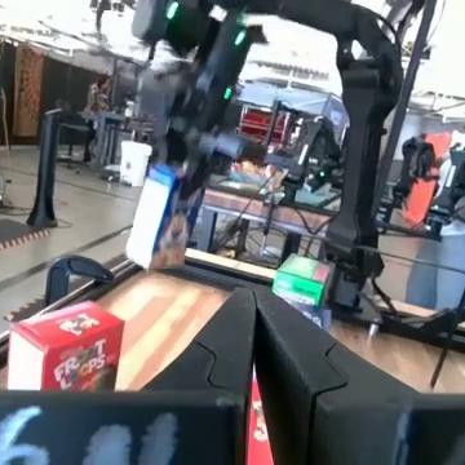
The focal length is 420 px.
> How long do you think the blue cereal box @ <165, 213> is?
12.4 cm
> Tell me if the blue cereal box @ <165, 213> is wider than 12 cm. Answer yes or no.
no
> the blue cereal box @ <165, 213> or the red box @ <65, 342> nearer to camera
the red box
